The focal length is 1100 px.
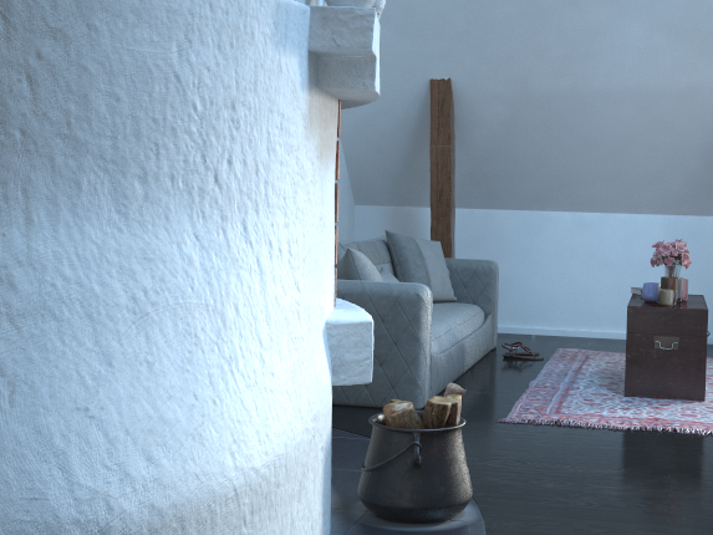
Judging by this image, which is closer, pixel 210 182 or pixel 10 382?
pixel 10 382

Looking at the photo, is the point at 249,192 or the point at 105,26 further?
the point at 249,192

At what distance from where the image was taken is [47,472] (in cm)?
217

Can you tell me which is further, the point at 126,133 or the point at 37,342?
the point at 126,133

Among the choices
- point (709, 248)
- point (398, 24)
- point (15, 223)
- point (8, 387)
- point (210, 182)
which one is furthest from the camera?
point (709, 248)

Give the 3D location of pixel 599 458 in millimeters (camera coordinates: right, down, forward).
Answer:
(990, 780, 4458)

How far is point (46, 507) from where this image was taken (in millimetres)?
2130

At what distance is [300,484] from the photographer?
297cm

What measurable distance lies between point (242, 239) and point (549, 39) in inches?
192

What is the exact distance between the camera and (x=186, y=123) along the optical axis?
2.71 meters

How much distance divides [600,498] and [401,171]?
479cm

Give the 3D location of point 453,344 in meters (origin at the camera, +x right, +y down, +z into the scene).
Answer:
(0.55, 0.44, 6.28)

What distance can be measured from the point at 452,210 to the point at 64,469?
5.91 metres

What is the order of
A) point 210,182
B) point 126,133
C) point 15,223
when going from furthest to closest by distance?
1. point 210,182
2. point 126,133
3. point 15,223

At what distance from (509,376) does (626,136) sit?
2.22 m

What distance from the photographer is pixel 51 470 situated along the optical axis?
218 cm

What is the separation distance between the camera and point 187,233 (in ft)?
8.87

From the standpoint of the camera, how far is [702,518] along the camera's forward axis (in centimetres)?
363

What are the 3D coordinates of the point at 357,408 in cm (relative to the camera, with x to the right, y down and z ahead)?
(1, 69, 544)

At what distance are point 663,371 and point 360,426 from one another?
5.84ft

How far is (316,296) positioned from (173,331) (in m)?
0.83

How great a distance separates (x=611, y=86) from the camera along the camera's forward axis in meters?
7.39

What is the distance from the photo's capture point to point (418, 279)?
281 inches
